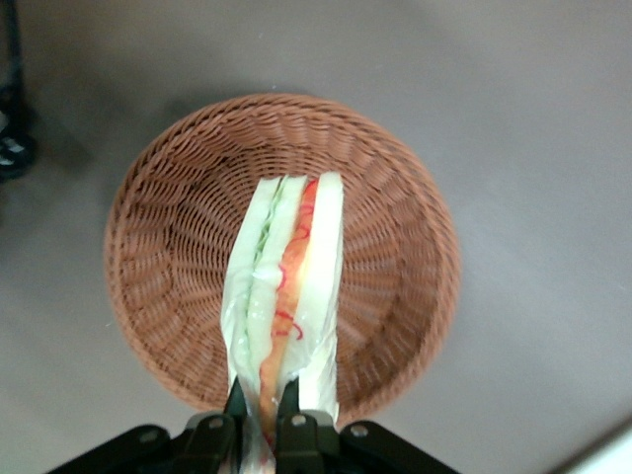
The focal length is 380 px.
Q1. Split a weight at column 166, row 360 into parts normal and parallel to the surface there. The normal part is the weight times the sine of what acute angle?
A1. about 30 deg

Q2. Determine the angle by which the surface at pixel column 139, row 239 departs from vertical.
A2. about 34 deg

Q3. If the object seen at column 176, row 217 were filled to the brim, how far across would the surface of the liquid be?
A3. about 26.6cm

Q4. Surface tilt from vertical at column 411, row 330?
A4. about 30 deg

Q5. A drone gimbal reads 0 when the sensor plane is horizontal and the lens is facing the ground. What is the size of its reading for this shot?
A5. about 13 deg

